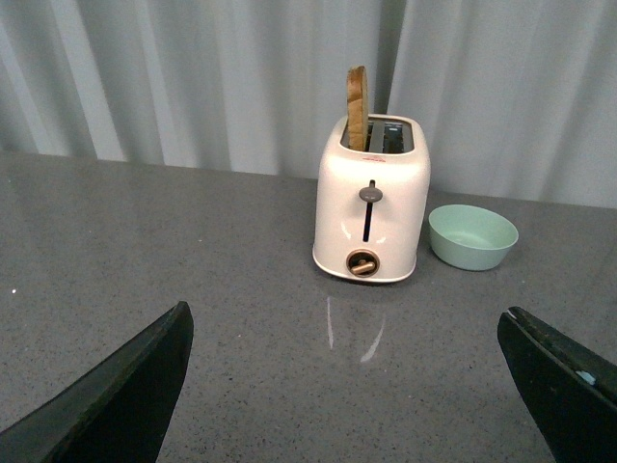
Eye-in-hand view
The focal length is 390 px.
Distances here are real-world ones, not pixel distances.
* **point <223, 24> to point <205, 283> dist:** 434 millimeters.
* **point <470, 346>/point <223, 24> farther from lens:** Point <223, 24>.
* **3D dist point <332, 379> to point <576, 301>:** 337 millimeters.
